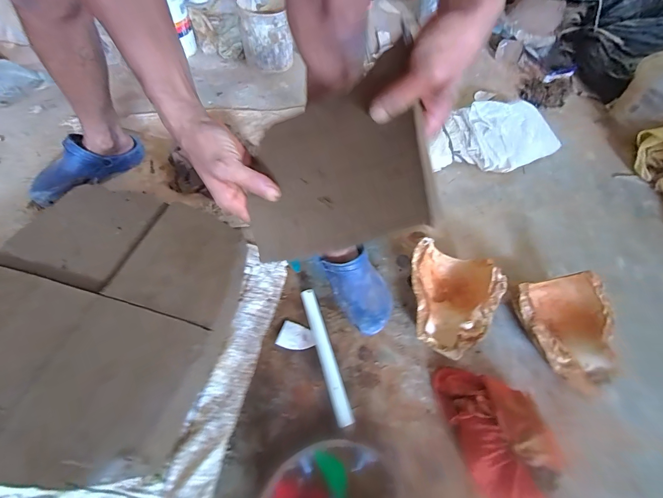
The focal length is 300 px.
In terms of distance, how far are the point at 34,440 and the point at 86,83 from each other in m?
0.58

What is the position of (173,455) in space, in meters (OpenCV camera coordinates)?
(-0.261, 0.342, 0.501)

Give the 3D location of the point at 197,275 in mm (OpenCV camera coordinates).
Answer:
(-221, 43, 499)

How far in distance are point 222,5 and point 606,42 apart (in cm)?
156.5

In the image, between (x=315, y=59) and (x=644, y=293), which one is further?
(x=644, y=293)

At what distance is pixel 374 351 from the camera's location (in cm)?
62.5

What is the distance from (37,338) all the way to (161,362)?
0.17 meters

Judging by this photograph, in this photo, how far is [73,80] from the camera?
1.847 ft

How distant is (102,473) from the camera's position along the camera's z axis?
36.0cm

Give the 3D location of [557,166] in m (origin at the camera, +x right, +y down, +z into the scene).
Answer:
(0.721, -0.263, 0.963)

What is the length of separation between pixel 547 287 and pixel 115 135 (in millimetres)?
1086

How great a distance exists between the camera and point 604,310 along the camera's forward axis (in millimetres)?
616

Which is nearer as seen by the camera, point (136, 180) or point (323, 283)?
point (323, 283)

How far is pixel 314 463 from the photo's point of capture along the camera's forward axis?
502 mm

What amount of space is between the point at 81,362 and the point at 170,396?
12.8 centimetres

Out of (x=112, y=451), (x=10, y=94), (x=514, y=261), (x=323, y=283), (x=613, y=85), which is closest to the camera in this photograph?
(x=112, y=451)

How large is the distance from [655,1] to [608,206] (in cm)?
119.9

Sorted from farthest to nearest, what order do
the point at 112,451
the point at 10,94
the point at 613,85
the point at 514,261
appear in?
1. the point at 613,85
2. the point at 10,94
3. the point at 514,261
4. the point at 112,451

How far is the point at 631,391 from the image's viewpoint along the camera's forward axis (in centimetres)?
61.2

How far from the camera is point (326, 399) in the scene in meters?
0.58

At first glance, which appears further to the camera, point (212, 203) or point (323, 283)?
point (212, 203)

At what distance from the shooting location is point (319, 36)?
37.4cm

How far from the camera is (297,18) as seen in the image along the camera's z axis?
376mm
